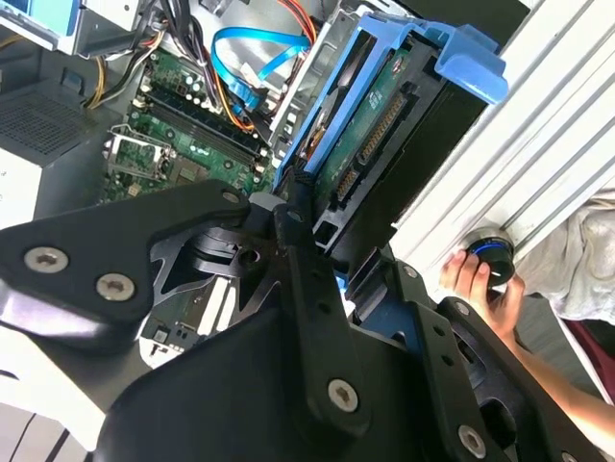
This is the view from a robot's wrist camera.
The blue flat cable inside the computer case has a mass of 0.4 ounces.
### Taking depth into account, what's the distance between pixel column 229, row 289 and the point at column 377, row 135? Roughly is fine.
0.46 meters

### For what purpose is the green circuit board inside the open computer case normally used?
It is normally used to connect the computer's components and allow them to communicate with one another.

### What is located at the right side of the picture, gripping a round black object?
It is a person's hand.

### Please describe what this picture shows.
The picture shows a black robotic gripper positioned over an opened computer with exposed circuitry, cables and a blue-framed bay, while a person's hand holds a round black object on a white ridged surface at the right.

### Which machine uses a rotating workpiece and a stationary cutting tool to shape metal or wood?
A lathe

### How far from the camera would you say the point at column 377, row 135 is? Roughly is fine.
0.12 meters

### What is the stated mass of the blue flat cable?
0.4 ounces

